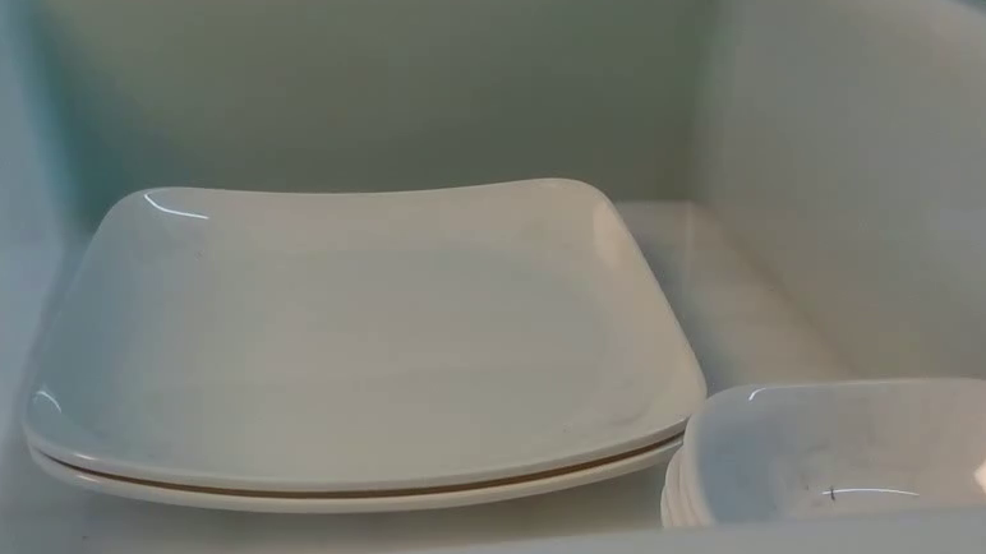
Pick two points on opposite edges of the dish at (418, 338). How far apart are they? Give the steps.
True span ≈ 24.2 cm
Opposite edges: (42, 346), (682, 331)
Apparent span = √((682 − 42)² + (346 − 331)²) = 640 px
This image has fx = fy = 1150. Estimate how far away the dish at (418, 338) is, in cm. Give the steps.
Depth = focal length × true span / apparent span = 1150 × 24.2 / 640 = 43.5 cm
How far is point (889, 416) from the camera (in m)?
0.361
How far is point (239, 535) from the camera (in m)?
0.370
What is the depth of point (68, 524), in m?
0.373
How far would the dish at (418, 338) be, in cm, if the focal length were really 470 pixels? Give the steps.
Depth = focal length × true span / apparent span = 470 × 24.2 / 640 = 17.8 cm
